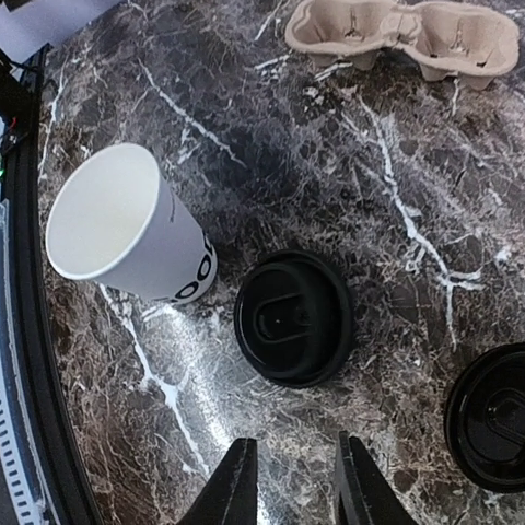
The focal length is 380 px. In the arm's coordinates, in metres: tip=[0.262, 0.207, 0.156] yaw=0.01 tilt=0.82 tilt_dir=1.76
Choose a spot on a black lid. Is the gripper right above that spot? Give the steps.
Black lid: pixel (515, 407)
Going straight down, the gripper lands at: (340, 420)
Offset right in the image ≈ 0.111 m
Offset up in the image ≈ 0.000 m
Image right, in the arm's axes = (cos(yaw), sin(yaw)) = (cos(0.01), sin(0.01)) = (1.000, 0.010)
Image up, in the arm's axes = (-sin(yaw), cos(yaw)) = (-0.010, 1.000)
Move = offset right · image right + offset up · image up = 0.111 · (1.000, 0.010) + 0.000 · (-0.010, 1.000) = (0.111, 0.001) m
Target = tip + move = (0.262, 0.207) + (0.111, 0.001) = (0.373, 0.208) m
Length of the move = √(0.111² + 0.001²) = 0.111 m
Lined up (within 0.02 m)? 0.111 ≥ 0.02, so no
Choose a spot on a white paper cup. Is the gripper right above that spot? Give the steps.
White paper cup: pixel (148, 261)
Going straight down, the gripper lands at: (340, 420)
Offset right in the image ≈ -0.096 m
Offset up in the image ≈ 0.086 m
Image right, in the arm's axes = (cos(yaw), sin(yaw)) = (cos(0.01), sin(0.01)) = (1.000, 0.010)
Image up, in the arm's axes = (-sin(yaw), cos(yaw)) = (-0.010, 1.000)
Move = offset right · image right + offset up · image up = -0.096 · (1.000, 0.010) + 0.086 · (-0.010, 1.000) = (-0.097, 0.085) m
Target = tip + move = (0.262, 0.207) + (-0.097, 0.085) = (0.165, 0.292) m
Length of the move = √((-0.097)² + 0.085²) = 0.129 m
Lined up (within 0.02 m)? 0.129 ≥ 0.02, so no
